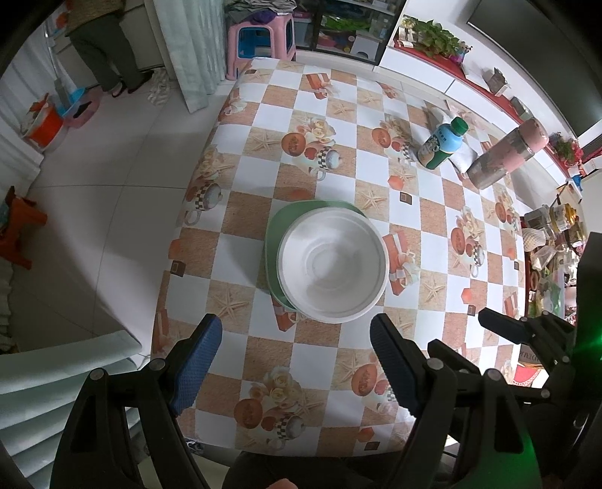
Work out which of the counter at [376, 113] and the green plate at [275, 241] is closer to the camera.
green plate

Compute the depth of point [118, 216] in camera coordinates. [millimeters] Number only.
827

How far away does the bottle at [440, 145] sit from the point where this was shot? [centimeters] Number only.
30.4

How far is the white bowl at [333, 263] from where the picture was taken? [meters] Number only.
0.293

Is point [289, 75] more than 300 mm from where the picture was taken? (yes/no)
yes

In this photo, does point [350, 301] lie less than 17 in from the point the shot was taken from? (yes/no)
yes

